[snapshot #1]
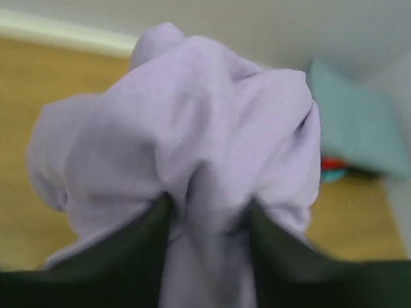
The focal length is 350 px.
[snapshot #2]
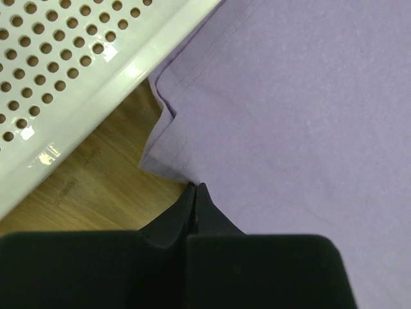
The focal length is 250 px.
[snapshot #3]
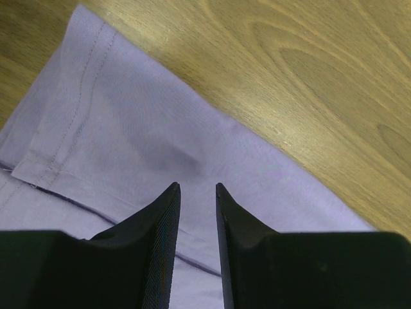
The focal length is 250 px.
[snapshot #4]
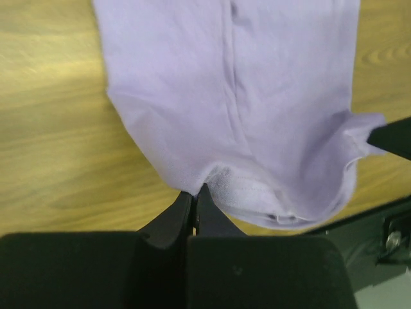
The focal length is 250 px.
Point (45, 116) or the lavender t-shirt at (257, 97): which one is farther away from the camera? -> the lavender t-shirt at (257, 97)
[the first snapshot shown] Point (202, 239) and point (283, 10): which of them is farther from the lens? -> point (283, 10)
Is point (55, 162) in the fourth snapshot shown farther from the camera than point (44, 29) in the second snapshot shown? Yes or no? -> yes
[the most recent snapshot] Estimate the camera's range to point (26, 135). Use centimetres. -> 18.3 centimeters
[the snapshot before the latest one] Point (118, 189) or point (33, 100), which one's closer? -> point (33, 100)
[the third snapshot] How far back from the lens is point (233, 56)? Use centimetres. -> 15.2 centimeters
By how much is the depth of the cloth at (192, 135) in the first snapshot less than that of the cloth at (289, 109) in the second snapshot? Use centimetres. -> 8.1 centimeters
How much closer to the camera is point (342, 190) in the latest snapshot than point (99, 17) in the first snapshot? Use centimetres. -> 38.7 centimeters
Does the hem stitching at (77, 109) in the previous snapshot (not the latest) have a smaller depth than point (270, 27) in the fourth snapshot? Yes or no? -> yes
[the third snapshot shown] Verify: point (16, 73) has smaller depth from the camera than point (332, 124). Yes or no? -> yes
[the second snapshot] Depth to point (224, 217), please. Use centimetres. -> 9.4 centimeters
